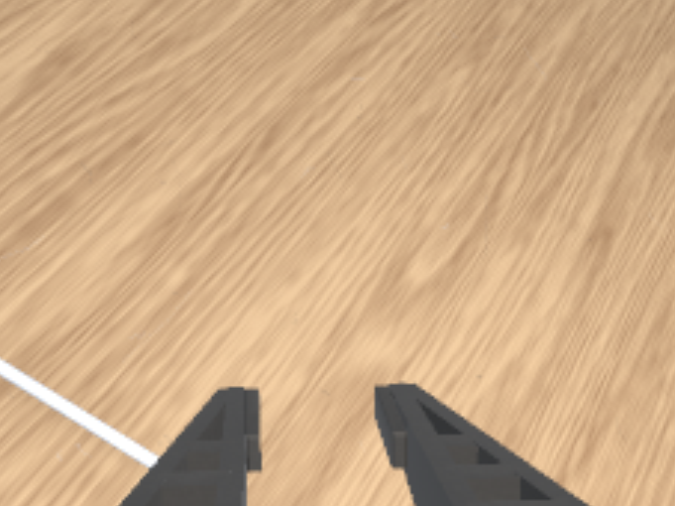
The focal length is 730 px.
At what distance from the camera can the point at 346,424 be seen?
1.155 ft

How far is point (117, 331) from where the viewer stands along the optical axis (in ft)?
1.082

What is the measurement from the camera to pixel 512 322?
0.404 meters

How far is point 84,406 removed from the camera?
12.35 inches

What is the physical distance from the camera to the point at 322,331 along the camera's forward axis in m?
0.365

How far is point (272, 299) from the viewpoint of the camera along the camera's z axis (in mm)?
362

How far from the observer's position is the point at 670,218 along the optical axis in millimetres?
471

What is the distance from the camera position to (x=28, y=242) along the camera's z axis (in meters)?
0.330
